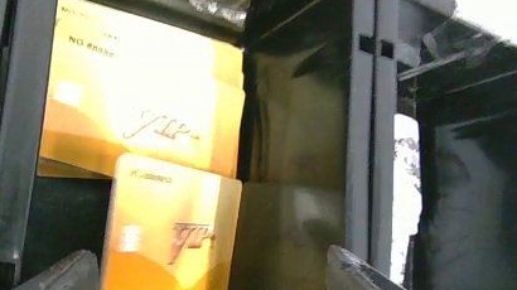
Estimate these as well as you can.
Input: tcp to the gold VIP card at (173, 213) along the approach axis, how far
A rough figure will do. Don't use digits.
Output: Four centimetres.
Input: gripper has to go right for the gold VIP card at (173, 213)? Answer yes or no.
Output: No.
